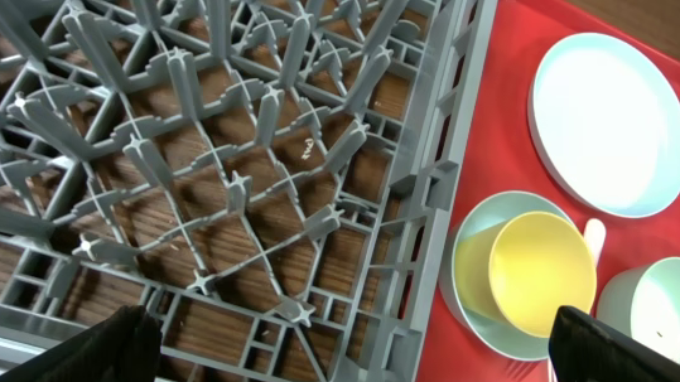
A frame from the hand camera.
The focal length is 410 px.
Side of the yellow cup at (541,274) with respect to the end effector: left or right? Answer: right
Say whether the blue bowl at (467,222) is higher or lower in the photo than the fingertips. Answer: Higher
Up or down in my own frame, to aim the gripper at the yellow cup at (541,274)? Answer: down
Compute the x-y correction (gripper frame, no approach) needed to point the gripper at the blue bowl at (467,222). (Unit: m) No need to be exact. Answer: right 0.08; down 0.08
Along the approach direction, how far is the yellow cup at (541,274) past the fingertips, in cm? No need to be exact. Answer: 14
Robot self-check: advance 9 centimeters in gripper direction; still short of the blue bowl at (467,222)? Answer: Yes
